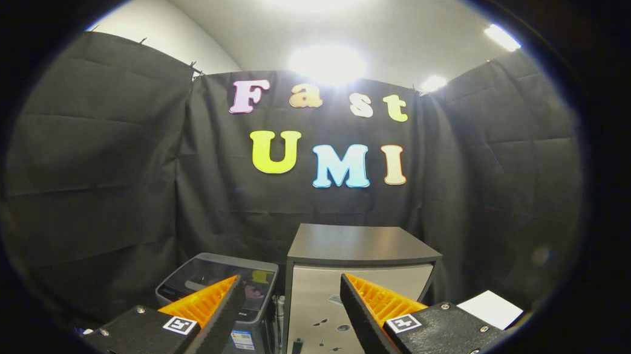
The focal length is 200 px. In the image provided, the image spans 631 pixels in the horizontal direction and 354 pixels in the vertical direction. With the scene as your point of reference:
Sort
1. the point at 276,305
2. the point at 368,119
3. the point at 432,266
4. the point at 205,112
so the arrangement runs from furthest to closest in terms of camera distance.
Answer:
1. the point at 368,119
2. the point at 205,112
3. the point at 276,305
4. the point at 432,266

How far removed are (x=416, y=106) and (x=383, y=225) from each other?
3.733 ft

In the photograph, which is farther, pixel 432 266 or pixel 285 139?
pixel 285 139

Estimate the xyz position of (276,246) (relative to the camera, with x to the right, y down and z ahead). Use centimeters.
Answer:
(-24.0, 49.8, 114.5)

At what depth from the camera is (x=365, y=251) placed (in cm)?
43.8

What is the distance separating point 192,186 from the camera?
1.039 metres

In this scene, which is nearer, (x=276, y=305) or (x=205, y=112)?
(x=276, y=305)

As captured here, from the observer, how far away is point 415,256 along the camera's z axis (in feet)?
1.285

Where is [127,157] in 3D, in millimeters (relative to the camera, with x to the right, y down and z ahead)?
(-912, -150, 641)

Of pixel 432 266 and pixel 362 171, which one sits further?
pixel 362 171

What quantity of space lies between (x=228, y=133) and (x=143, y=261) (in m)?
1.040

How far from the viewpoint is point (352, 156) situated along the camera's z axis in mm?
1267

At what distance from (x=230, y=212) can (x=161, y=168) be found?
1.746 ft

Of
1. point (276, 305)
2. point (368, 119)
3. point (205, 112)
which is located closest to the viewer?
point (276, 305)

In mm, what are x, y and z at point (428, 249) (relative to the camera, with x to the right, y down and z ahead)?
(309, 208, 432)

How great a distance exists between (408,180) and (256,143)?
1056mm

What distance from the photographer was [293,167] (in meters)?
1.238

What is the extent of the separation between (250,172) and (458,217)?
4.400 feet

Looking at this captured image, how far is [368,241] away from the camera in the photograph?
0.507m

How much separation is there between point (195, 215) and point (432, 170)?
1.590 m

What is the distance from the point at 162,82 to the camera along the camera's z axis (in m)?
0.810

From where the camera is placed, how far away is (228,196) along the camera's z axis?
1.132 metres

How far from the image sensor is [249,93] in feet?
4.074
